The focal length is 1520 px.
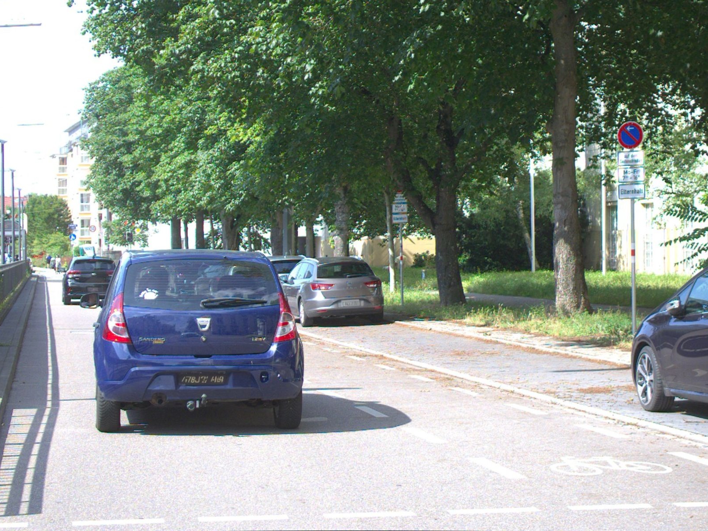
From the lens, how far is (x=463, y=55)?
26436 mm

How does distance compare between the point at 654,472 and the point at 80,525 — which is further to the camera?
the point at 654,472

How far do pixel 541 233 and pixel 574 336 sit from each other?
48.1m

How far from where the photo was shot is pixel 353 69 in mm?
27536

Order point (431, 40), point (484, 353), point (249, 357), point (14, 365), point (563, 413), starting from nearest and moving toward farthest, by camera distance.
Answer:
point (249, 357), point (563, 413), point (14, 365), point (484, 353), point (431, 40)

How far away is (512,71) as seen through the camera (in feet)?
102

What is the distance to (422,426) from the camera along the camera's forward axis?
511 inches

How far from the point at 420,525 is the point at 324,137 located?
84.1ft

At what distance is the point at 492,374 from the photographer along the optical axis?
18749 millimetres

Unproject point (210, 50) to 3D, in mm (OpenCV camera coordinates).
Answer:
(-2884, -4287, 30400)

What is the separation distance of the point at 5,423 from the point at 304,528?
4683 millimetres

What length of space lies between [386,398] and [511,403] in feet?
4.37

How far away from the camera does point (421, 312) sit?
34.7 m

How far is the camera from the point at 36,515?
8436 millimetres

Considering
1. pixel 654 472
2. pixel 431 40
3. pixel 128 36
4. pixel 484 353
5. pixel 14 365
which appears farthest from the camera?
pixel 128 36

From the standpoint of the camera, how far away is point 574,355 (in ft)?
70.3

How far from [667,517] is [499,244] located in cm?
6573

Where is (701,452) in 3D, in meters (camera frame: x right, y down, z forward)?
(2.58, 1.38, 11.26)

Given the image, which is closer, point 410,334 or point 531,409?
point 531,409

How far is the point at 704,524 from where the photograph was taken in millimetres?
8236

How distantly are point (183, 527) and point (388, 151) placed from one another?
28.5 m

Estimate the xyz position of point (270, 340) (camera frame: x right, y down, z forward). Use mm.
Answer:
(-644, 573, 11736)

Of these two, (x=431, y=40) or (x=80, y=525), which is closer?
(x=80, y=525)
